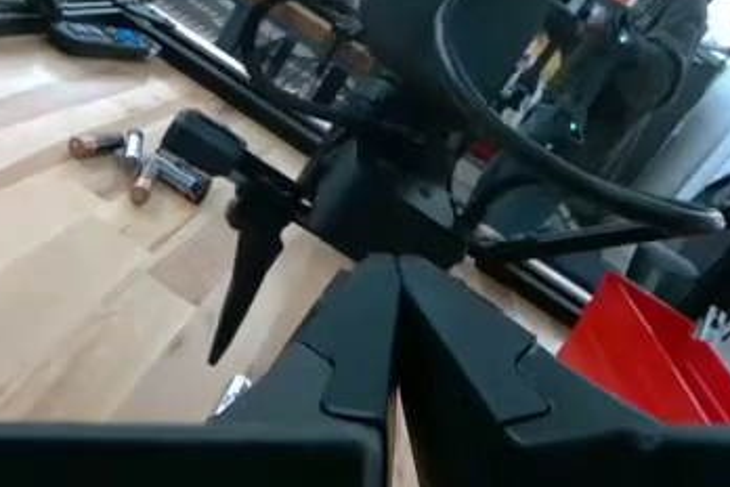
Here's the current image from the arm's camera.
### How far do I need to slide sideways to line up with the small dark battery at [91, 145]? (in millimetres) A rough figure will do. Write numbers in words.
Left: one hundred ninety-two millimetres

### Along the approach direction, how far must the gripper still advance to reach the small dark battery at [91, 145]? (in millimetres) A rough figure will do. Write numbers in words.
Three hundred seventy-three millimetres

